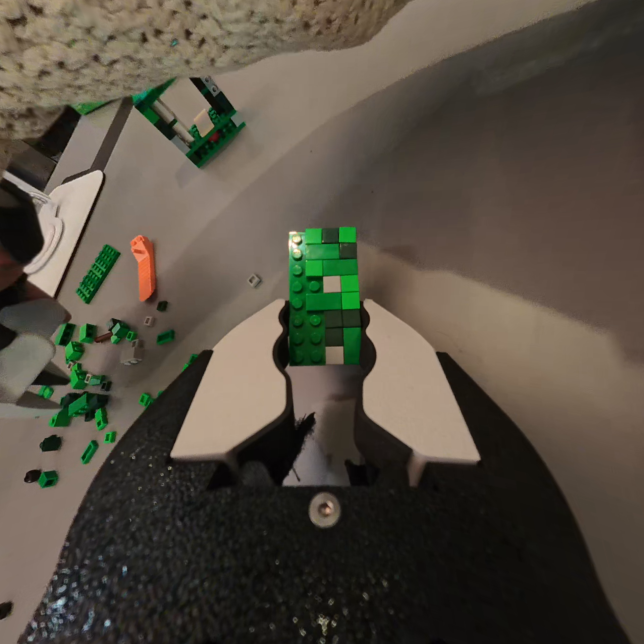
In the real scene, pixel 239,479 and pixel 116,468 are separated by 27 millimetres, point to point.
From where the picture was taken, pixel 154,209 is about 289 millimetres away.
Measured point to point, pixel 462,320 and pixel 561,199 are 74 millimetres apart.
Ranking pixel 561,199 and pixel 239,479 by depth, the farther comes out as pixel 561,199.
